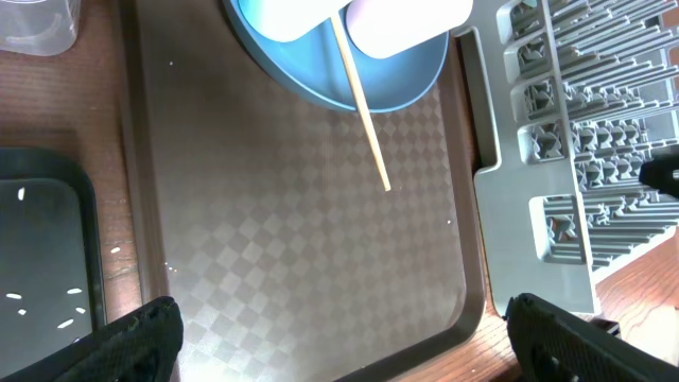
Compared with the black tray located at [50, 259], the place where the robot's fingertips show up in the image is lower.
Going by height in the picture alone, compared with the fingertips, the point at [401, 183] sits higher.
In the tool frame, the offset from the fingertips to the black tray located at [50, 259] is 16 cm to the left, 4 cm down and 8 cm forward.
